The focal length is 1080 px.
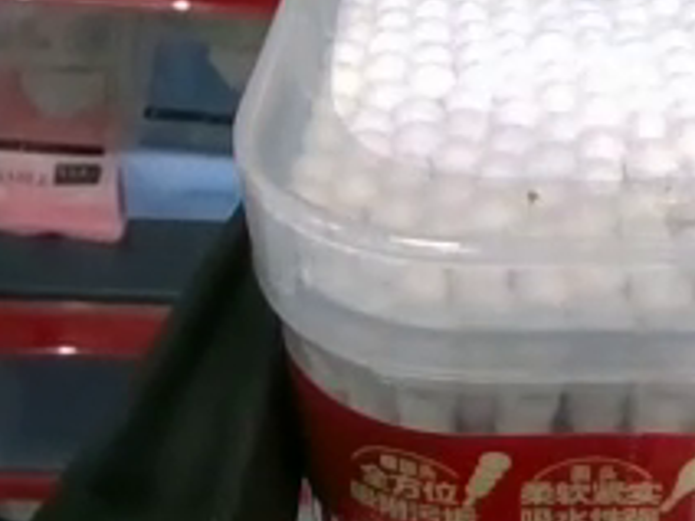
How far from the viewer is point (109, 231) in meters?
0.731

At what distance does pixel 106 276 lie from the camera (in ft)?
2.416

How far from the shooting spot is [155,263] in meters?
0.739

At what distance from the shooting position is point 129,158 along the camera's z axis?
72.4 cm
